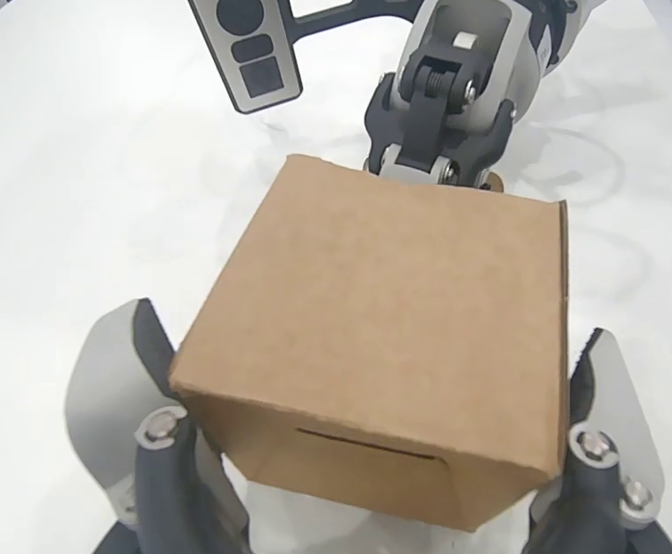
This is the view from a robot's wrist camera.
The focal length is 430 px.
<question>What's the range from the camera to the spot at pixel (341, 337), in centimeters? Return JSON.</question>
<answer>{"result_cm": 9.0}</answer>
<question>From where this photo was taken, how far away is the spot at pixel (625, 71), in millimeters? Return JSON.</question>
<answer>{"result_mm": 314}</answer>
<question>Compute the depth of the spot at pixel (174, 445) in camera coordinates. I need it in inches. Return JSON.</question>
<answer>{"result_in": 3.1}</answer>
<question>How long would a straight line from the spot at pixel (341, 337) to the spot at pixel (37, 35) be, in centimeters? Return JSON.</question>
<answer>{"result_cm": 42.4}</answer>
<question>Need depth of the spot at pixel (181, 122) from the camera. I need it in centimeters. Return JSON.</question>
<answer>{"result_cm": 28.7}</answer>
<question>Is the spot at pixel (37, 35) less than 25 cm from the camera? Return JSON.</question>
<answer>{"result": false}</answer>
